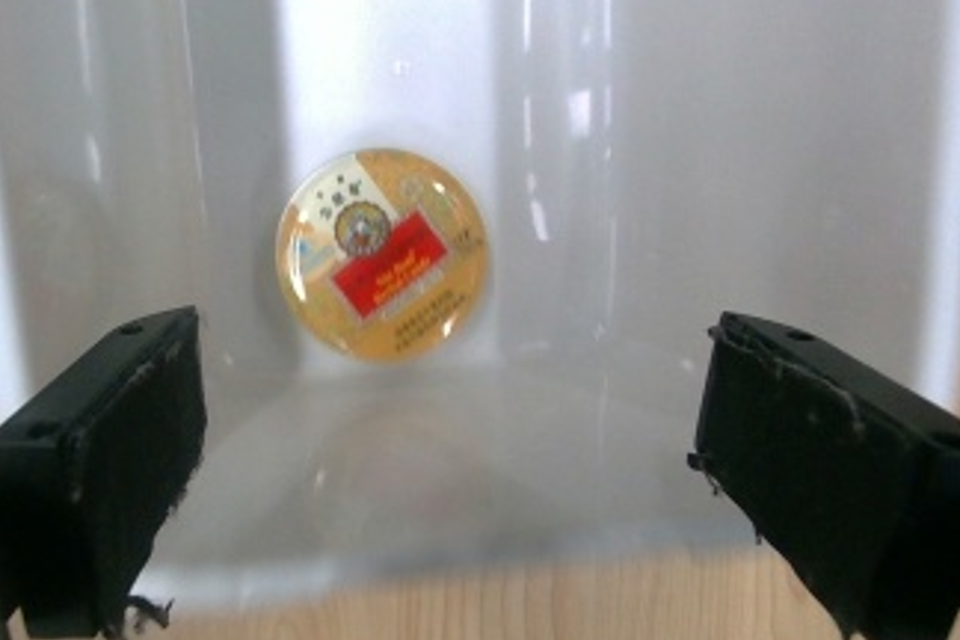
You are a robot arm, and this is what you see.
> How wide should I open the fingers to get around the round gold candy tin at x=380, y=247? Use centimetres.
About 7.1 cm.
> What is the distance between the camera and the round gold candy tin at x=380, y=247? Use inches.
The depth is 8.5 in.
